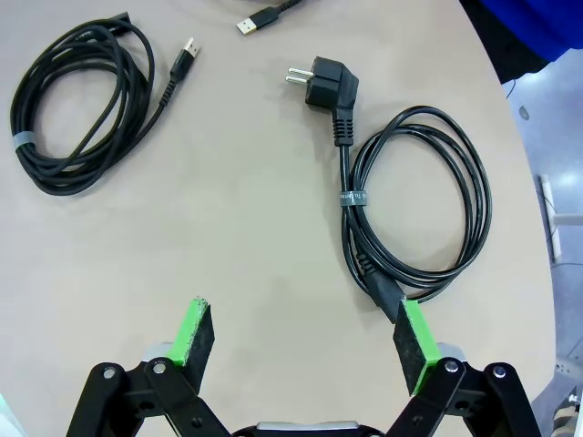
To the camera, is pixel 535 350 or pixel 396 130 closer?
pixel 396 130

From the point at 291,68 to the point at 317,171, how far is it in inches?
3.17

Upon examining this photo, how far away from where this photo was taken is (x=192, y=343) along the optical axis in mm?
107

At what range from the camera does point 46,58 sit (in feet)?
0.606

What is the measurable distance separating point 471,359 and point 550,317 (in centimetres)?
14.5

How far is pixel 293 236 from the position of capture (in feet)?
0.805

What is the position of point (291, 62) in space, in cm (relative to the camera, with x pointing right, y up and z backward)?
(-0.1, 13.2, -24.2)

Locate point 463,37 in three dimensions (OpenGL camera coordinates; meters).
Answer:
(0.181, 0.201, -0.276)

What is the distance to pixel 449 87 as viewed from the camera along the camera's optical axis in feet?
0.890

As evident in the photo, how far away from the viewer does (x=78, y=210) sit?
8.39 inches

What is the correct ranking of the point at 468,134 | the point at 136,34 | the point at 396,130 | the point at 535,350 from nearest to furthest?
the point at 136,34 < the point at 396,130 < the point at 468,134 < the point at 535,350

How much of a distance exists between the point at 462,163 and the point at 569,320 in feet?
6.776

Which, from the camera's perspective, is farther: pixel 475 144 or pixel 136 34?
pixel 475 144

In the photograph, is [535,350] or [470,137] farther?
[535,350]

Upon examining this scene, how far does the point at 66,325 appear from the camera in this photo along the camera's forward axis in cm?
21.1

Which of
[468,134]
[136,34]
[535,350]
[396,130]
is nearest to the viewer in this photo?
[136,34]

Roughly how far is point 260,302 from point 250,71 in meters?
0.178

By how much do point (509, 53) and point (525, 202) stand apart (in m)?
0.251

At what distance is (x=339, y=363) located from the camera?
25.5 cm

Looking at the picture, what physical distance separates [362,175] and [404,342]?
14.8cm

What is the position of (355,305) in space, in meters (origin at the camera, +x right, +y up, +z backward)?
(0.050, -0.063, -0.256)

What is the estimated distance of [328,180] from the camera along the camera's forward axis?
0.250 meters

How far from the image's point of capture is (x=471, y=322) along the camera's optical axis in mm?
281
